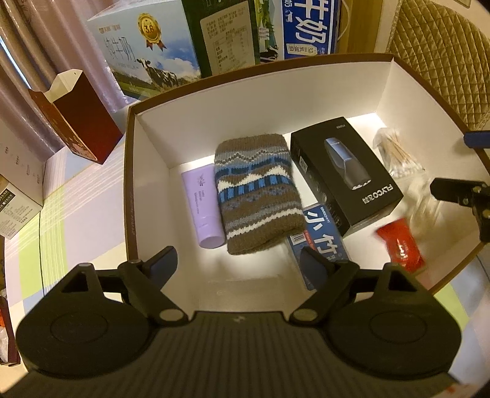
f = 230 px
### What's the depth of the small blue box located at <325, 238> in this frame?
About 20.2 cm.

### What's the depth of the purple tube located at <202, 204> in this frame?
About 24.6 cm.

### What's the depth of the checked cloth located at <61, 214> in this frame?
About 29.3 cm.

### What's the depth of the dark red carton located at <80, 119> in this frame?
About 25.7 cm.

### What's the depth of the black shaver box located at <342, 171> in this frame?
About 21.8 cm.

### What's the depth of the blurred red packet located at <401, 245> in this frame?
About 19.1 cm.

